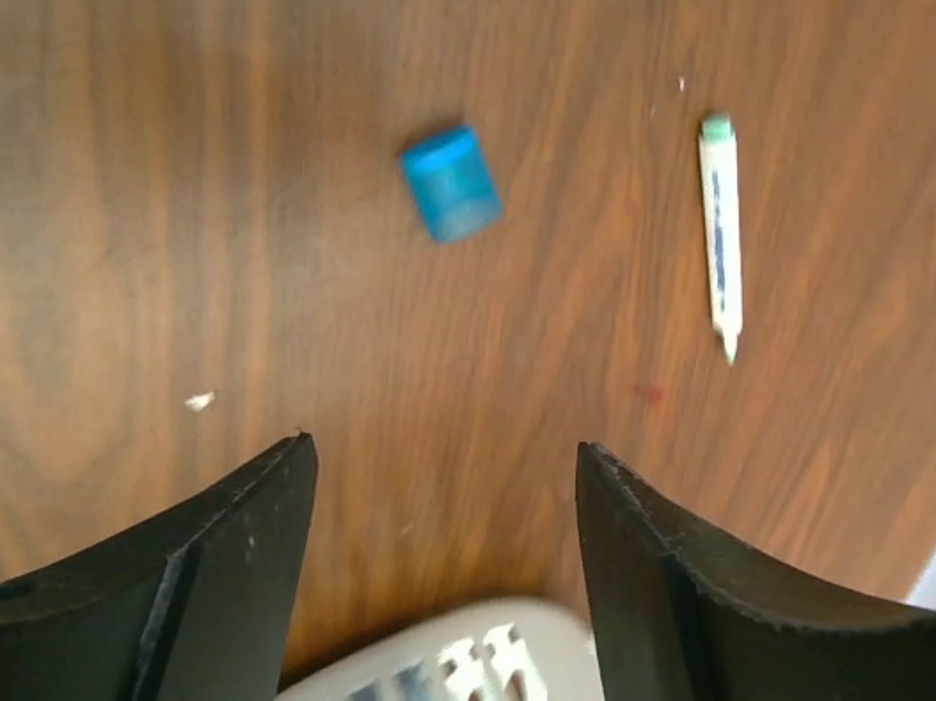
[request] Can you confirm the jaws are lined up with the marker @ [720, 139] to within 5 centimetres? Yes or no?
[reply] no
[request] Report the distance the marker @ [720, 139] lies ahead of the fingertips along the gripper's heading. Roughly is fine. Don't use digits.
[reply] fifteen centimetres
